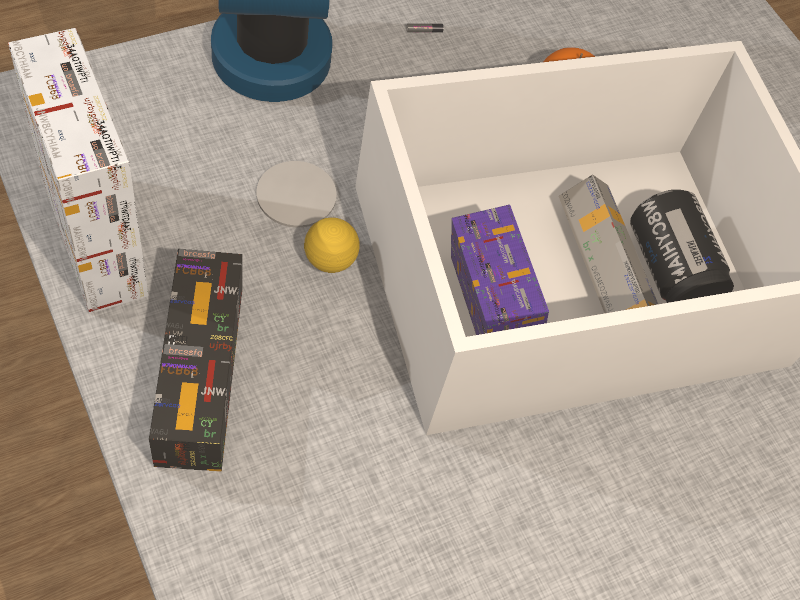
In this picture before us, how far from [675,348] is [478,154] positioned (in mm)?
308

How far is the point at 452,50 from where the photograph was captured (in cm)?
131.5

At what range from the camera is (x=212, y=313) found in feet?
3.332

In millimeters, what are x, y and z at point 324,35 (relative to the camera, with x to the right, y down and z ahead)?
(-87, -304, 1254)

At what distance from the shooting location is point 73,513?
75.29 inches

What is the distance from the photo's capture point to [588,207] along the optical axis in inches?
45.59

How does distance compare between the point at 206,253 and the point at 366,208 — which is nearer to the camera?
the point at 206,253

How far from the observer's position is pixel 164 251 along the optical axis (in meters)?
1.120

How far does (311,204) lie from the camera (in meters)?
1.168

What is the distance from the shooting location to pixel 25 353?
2.057 metres

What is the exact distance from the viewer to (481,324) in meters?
1.063

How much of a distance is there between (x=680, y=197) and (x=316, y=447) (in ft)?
1.510

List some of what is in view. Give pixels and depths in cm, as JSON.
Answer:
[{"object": "box", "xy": [82, 167], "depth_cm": 89.6}]

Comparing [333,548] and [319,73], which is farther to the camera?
[319,73]

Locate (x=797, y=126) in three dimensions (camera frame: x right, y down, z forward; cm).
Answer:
(48.2, -21.0, 132.1)

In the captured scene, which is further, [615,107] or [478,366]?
[615,107]

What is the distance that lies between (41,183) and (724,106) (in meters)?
0.729

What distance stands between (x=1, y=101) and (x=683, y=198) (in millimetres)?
743
